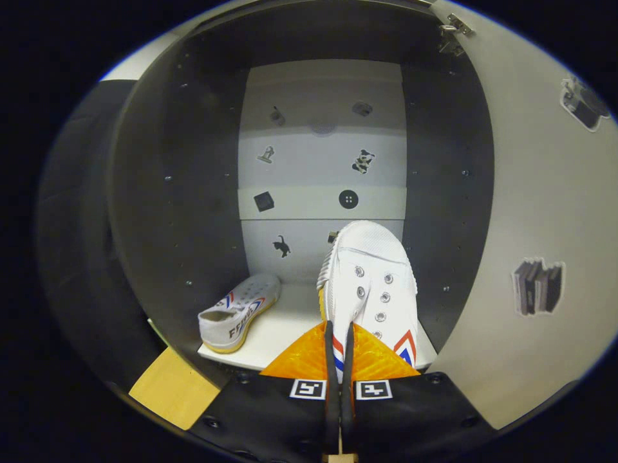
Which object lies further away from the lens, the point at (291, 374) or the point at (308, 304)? The point at (308, 304).
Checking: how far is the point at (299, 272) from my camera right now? 0.639 meters.
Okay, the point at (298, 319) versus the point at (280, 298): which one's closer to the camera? The point at (298, 319).
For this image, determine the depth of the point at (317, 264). 0.623 meters.
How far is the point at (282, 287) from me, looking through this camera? 0.600 meters.
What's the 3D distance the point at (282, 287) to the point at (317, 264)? 0.134 meters.
